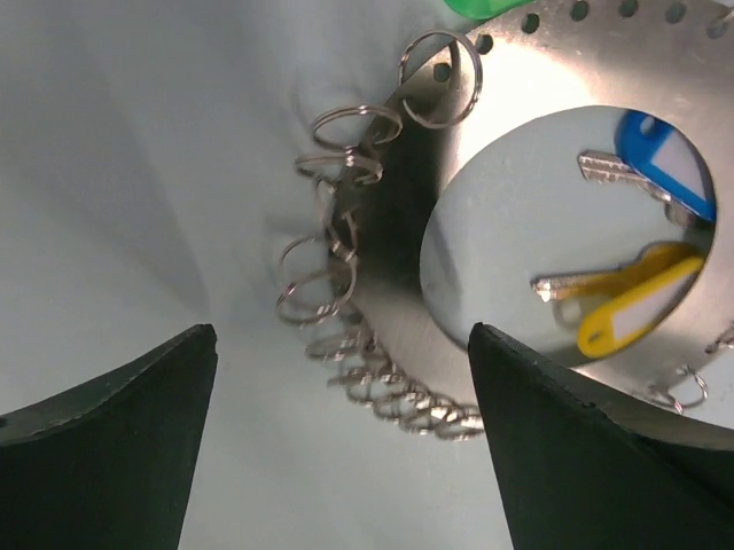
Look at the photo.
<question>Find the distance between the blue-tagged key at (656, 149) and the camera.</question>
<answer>around 5 in</answer>
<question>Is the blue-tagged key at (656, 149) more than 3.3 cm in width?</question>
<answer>no</answer>
